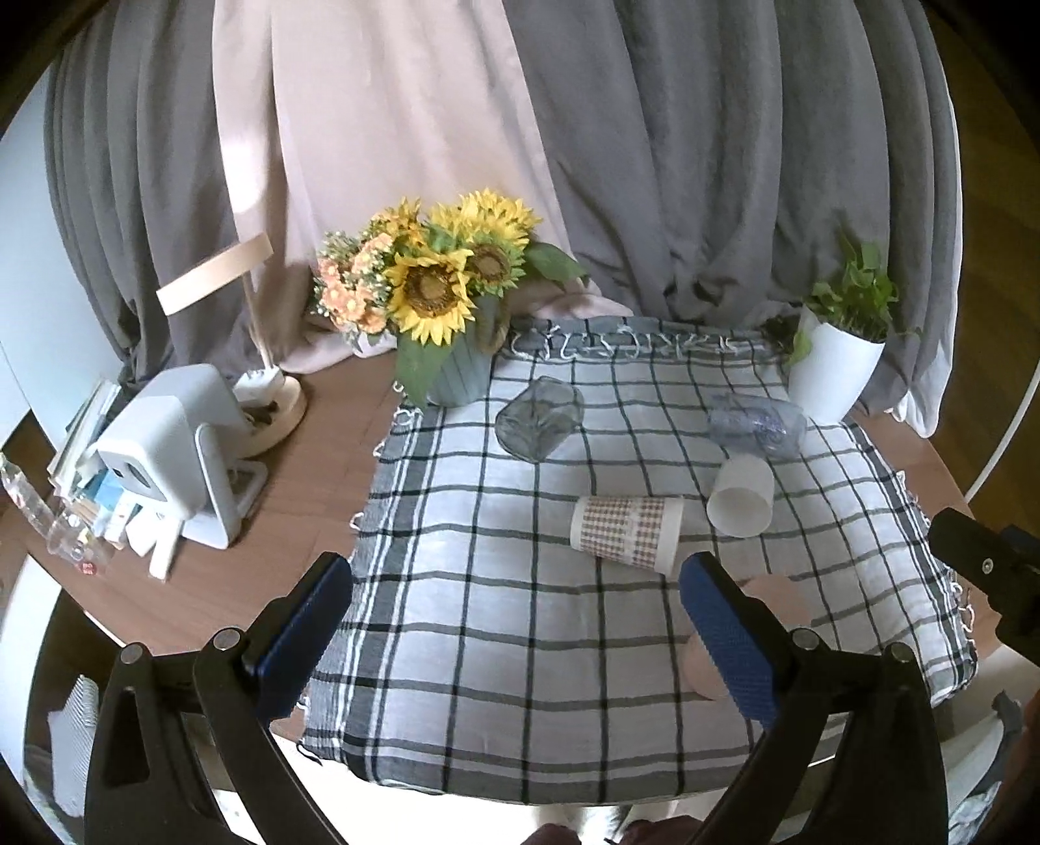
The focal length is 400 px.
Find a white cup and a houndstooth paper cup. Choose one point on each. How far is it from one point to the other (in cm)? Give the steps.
White cup: pixel (741, 497), depth ≈ 33.4 cm
Houndstooth paper cup: pixel (637, 532), depth ≈ 31.2 cm
Gap across the image ≈ 11.7 cm
Depth gap = 33.4 − 31.2 = 2.2 cm
Total distance = √(gap across the image² + depth gap²) = √(11.7² + 2.2²) = 11.9 cm
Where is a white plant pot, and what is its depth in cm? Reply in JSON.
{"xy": [829, 379], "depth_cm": 42.0}
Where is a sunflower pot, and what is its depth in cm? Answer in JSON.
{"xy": [463, 379], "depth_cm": 51.2}
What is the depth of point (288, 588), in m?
0.35
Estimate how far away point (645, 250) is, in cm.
51.2
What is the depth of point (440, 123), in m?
0.41
